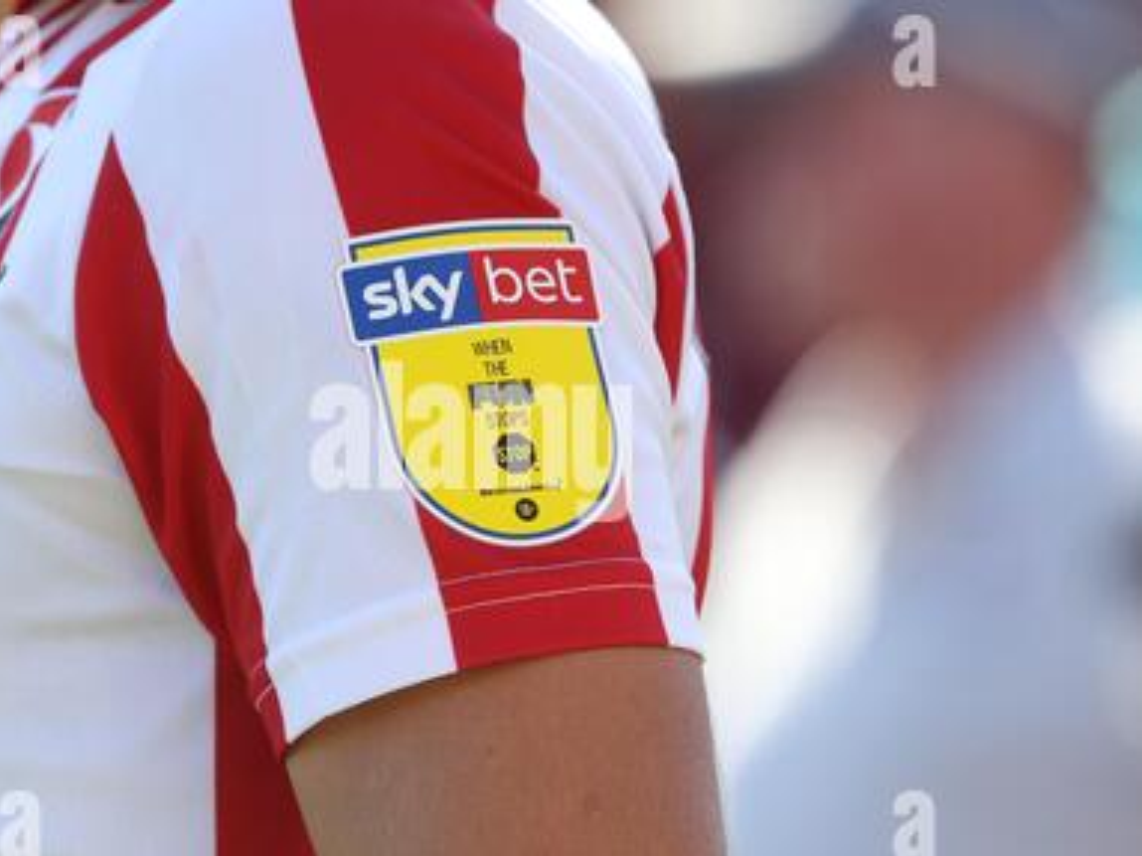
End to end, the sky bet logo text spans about 0.061 m.
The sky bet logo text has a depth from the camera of 0.873 m.
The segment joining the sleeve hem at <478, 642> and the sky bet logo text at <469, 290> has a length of 0.089 m.
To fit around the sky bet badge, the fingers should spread 0.058 m.
